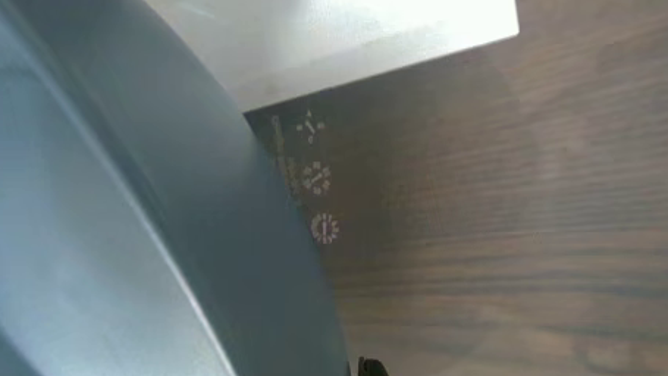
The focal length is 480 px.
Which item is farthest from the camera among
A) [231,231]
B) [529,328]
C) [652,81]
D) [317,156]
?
[317,156]

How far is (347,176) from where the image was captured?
0.457 ft

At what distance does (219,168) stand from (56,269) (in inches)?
3.42

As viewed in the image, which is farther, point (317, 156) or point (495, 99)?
point (317, 156)

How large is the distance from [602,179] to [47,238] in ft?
0.45

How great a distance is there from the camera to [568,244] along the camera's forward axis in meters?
0.11

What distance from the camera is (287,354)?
6.3cm

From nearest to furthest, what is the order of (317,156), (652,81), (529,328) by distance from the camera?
(652,81) < (529,328) < (317,156)

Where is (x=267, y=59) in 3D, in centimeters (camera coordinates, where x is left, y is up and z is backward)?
(2.0, 3.8, -14.5)

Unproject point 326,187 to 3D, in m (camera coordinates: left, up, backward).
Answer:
(0.002, 0.000, -0.143)

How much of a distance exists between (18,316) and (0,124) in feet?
0.20

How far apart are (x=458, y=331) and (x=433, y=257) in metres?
0.02

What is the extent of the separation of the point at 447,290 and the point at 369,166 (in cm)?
4.0

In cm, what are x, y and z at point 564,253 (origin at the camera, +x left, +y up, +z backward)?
(-5.5, -1.6, -11.3)

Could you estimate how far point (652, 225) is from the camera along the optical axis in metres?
0.10

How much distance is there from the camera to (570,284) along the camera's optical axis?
11.4cm

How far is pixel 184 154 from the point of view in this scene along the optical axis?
2.46 inches

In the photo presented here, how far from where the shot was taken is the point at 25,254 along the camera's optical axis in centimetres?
13.0

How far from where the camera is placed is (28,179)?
120 mm

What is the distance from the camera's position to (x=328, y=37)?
132 mm

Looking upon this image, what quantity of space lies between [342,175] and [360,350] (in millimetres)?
56

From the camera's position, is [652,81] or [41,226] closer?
[652,81]
